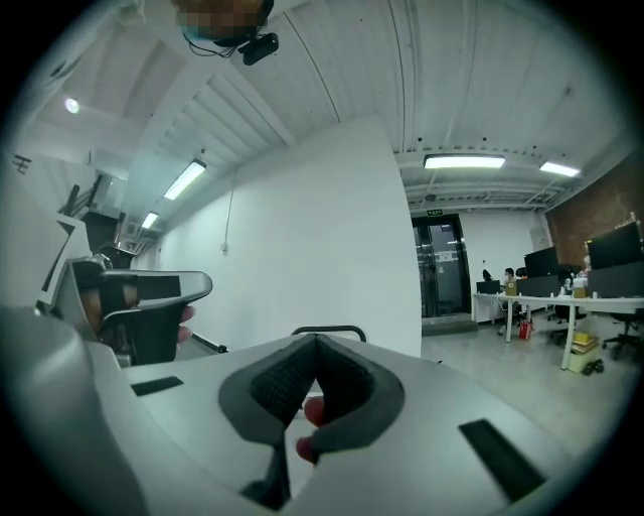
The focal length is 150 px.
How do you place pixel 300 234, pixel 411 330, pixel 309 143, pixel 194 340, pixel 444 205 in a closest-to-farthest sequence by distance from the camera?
pixel 411 330 < pixel 300 234 < pixel 309 143 < pixel 194 340 < pixel 444 205

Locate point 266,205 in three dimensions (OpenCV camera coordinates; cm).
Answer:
(-56.1, -55.3, 143.7)

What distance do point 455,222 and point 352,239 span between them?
12.095ft

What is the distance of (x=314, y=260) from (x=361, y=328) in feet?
1.965

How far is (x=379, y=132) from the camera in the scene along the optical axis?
1.131 metres

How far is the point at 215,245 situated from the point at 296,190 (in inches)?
47.96

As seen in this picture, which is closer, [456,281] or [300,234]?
[300,234]

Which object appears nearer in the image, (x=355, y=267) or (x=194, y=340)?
(x=355, y=267)

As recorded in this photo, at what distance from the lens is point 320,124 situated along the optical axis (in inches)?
53.31

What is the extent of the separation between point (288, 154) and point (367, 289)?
1590 mm

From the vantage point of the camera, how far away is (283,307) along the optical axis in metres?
1.203

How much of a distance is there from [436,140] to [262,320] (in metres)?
2.918

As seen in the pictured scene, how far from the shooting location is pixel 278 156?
4.969 feet

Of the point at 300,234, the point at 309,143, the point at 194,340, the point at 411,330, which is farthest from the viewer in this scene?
the point at 194,340

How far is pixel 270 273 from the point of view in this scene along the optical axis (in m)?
1.296

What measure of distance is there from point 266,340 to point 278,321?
23.5 centimetres

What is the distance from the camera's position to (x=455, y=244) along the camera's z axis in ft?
9.670

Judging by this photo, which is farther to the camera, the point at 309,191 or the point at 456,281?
the point at 456,281

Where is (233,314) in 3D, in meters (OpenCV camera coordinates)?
(-0.908, 0.570, 1.400)

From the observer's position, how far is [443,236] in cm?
307.3

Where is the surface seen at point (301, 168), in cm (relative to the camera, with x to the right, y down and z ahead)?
(-19.9, -89.1, 135.4)

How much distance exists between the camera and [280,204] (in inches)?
53.96

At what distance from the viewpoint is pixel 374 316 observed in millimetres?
958
